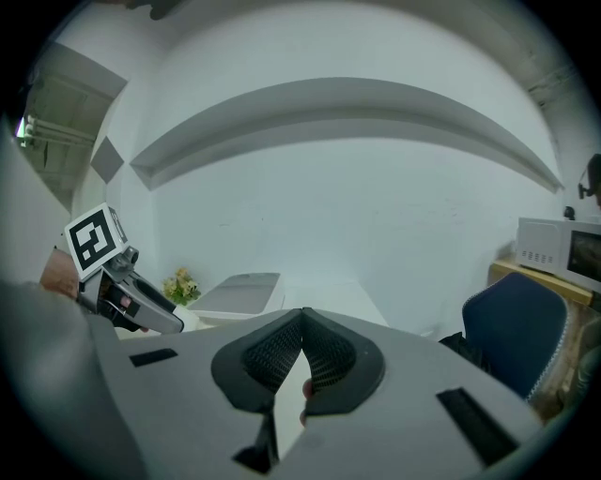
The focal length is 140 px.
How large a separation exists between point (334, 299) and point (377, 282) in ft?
0.71

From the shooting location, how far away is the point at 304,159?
48.4 cm

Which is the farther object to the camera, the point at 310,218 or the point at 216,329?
the point at 310,218

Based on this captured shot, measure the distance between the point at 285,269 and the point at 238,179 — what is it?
40.8 cm

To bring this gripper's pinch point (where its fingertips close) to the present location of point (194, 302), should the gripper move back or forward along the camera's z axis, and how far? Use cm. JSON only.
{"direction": "forward", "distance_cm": 18.0}

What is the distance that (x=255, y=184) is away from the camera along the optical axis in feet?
1.69

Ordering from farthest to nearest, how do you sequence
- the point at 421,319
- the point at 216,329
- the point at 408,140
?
the point at 421,319, the point at 408,140, the point at 216,329

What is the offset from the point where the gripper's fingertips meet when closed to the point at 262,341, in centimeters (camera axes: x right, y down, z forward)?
(-1.2, -0.4, -4.8)

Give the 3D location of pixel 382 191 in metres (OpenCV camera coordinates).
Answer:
(0.300, -0.180, 0.467)

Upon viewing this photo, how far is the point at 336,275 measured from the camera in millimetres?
523

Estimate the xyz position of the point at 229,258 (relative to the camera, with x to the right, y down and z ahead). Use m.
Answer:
(-0.306, 0.077, 0.565)

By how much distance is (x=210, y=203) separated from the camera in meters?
0.55

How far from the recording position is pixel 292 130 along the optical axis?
1.553 feet

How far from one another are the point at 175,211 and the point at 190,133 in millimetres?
383

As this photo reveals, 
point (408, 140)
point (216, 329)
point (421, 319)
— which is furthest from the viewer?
point (421, 319)

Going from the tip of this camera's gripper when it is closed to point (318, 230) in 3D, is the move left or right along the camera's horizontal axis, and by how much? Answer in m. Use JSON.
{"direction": "right", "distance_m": 0.070}

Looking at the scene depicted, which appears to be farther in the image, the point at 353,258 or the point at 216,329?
the point at 353,258

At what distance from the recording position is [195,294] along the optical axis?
49.1cm

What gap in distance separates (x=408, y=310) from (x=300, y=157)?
78.9 cm

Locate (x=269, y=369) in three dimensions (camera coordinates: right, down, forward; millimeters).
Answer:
(-18, 71, 60)

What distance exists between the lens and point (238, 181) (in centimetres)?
52.1

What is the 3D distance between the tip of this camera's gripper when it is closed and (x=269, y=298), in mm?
235

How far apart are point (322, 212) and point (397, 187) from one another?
0.31 meters

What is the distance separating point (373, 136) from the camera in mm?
442

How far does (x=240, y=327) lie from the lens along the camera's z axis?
6.9cm

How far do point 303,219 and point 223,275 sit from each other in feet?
1.40

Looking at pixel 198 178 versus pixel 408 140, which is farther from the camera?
pixel 198 178
